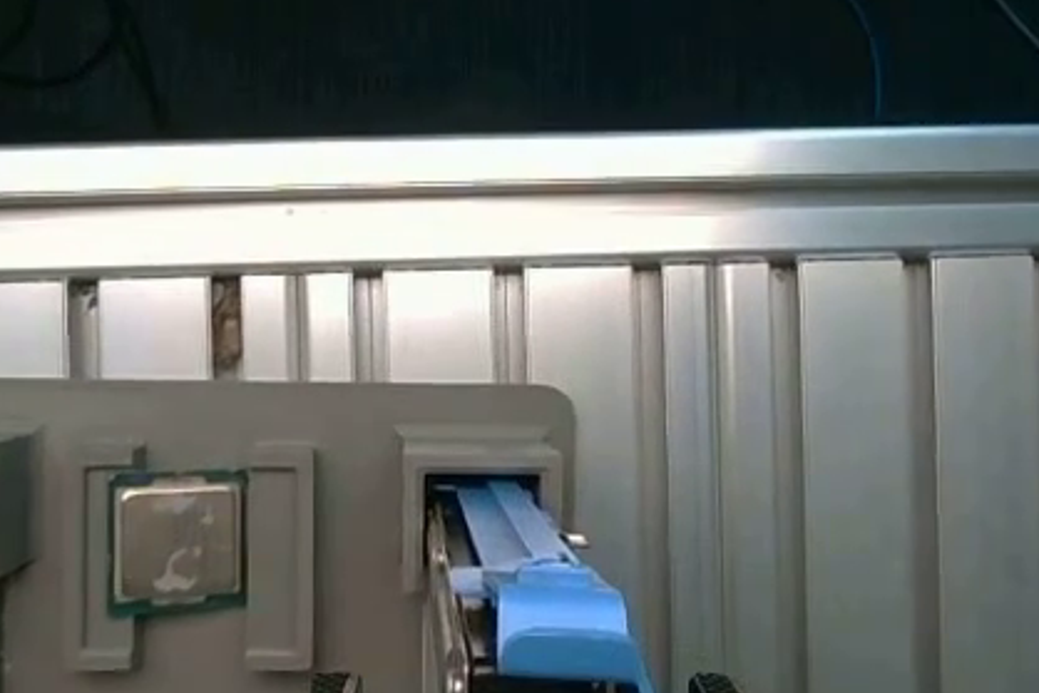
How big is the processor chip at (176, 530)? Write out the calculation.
Actual size ≈ 3.6 cm
Edge pixels: (176, 475), (176, 609)
Apparent size = 609 - 475 = 134 px
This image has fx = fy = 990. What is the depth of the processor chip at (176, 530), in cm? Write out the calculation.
Distance = focal length · actual size / apparent size = 990 · 3.6 / 134 = 26.6 cm
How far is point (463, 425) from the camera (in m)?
0.27
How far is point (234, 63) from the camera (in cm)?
110.7
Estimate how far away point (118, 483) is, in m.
0.26
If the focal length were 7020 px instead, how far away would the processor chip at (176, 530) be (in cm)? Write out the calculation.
Distance = focal length · actual size / apparent size = 7020 · 3.6 / 134 = 188.6 cm
